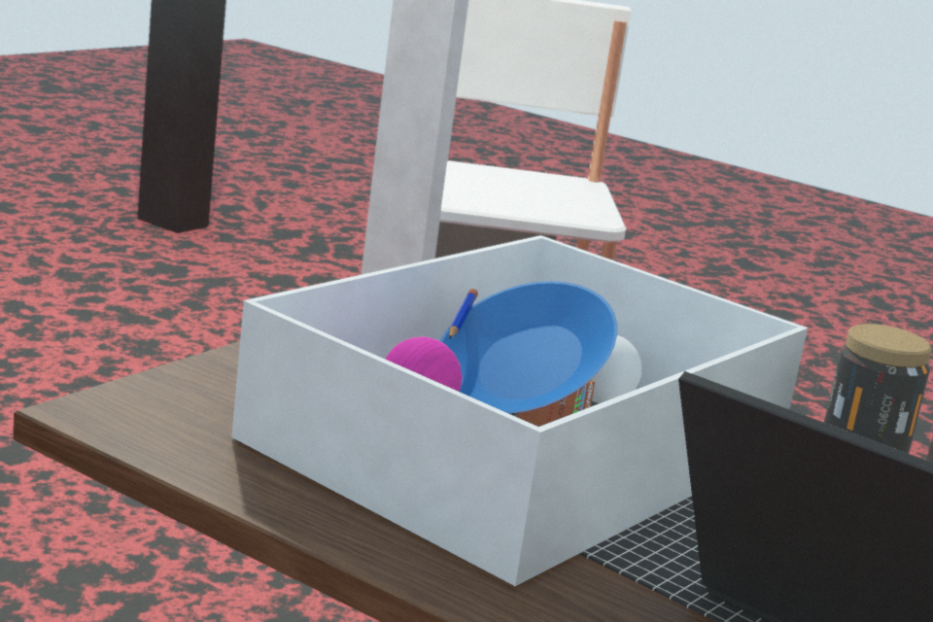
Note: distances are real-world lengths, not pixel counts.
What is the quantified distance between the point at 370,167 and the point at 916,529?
14.067 ft

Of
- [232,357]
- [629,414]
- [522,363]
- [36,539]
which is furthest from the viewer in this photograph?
[36,539]

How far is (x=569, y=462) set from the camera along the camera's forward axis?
1041 millimetres

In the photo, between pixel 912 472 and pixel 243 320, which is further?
pixel 243 320

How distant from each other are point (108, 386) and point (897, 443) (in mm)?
691

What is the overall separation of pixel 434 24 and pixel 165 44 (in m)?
1.493

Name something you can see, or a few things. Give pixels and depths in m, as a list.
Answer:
- pencil (463, 312): 1.298 m

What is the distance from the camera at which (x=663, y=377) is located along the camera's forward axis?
4.590 feet

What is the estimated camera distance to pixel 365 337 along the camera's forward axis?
129.4 centimetres

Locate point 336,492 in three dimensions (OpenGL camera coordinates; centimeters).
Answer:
(-10.1, -14.1, -113.7)

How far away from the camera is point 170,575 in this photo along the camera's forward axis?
2325mm

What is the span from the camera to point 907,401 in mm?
1261

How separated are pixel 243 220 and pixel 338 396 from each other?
3.205 m

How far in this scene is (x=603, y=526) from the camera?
3.648 ft

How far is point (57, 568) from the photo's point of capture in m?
2.301

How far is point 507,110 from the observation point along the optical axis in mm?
6396

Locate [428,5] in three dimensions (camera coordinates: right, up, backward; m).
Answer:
(-0.070, 0.555, -2.651)

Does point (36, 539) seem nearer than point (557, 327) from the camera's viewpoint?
No
